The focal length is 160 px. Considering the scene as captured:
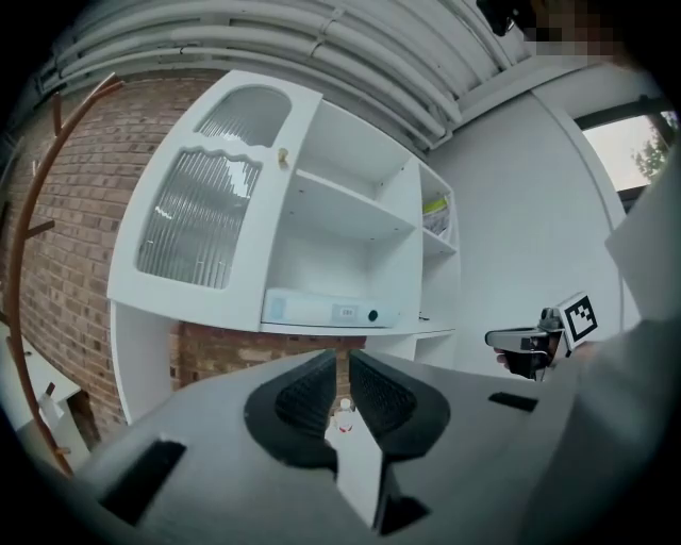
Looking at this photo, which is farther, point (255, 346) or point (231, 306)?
point (255, 346)

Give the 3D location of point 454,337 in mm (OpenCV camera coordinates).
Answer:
(458, 269, 541)

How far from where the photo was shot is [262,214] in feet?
0.832

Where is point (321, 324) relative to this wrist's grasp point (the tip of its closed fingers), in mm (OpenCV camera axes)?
(-45, 50, 194)

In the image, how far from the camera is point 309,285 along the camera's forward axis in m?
0.545

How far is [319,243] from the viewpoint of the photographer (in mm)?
575

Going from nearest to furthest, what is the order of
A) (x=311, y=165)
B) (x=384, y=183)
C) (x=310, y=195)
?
1. (x=310, y=195)
2. (x=311, y=165)
3. (x=384, y=183)

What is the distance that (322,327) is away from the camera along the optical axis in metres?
0.308

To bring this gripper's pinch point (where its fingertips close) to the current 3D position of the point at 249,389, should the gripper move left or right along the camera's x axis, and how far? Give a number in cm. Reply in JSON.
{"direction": "left", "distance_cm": 4.8}

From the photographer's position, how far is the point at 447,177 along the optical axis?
1.009 m

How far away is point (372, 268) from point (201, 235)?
55.3 cm

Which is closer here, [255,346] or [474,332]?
[255,346]

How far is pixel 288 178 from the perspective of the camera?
279mm

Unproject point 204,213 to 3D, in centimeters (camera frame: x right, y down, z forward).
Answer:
(-23.1, -9.8, 21.6)

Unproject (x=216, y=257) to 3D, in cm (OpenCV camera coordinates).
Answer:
(-20.1, -2.3, 22.2)

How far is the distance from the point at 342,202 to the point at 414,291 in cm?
32.3

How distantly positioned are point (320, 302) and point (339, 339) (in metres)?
0.422

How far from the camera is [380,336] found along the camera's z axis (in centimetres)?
54.1

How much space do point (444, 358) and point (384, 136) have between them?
886 millimetres

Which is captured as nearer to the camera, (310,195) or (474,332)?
(310,195)

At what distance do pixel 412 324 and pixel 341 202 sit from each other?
392 mm

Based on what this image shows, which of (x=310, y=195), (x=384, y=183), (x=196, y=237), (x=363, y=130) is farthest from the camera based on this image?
(x=384, y=183)

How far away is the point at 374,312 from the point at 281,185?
0.328 metres

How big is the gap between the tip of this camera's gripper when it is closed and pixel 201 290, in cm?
24.6

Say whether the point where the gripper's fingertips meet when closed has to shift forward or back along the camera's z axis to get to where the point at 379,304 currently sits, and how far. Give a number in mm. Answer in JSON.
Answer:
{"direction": "forward", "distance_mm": 258}

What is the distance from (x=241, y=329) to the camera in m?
0.226

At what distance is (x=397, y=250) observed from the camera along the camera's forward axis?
1.748ft
